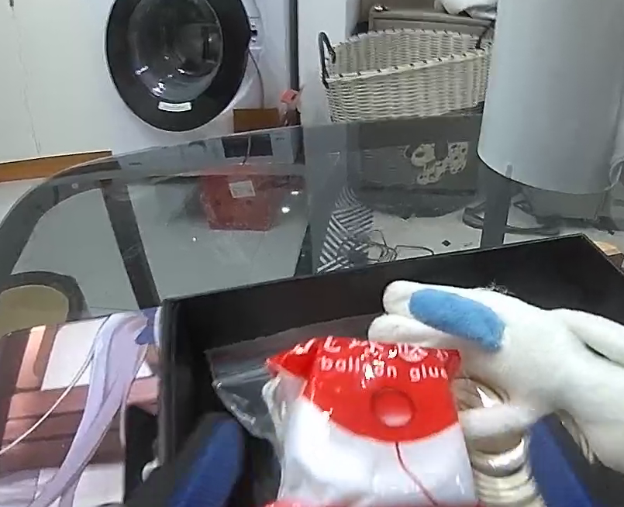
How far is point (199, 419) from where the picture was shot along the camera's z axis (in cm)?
14.9

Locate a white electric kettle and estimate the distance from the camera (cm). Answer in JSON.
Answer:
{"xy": [572, 81], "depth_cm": 33.6}

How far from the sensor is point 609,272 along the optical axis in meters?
0.169

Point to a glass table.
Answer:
(201, 212)

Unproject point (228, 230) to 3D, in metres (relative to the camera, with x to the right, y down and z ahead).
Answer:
(-0.065, -0.018, 0.364)

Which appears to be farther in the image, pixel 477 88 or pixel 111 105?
pixel 111 105

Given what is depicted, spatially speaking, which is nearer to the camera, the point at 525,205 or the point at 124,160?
the point at 525,205

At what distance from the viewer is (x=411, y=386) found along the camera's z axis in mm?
125

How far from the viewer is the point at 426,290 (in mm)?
154

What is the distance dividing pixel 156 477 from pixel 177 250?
0.269m

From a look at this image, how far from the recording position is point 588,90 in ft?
1.096

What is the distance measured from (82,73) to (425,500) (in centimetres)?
166.5

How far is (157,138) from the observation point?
1.414 m

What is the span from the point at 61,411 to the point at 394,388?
184 millimetres

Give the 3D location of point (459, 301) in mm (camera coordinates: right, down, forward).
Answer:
(48, 15, 149)

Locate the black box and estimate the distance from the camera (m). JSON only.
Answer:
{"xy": [371, 274], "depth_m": 0.177}

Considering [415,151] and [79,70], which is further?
[79,70]

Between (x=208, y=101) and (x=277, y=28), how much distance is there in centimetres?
26.7

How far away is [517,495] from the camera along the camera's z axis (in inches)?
4.95

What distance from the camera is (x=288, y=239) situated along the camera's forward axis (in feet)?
1.133
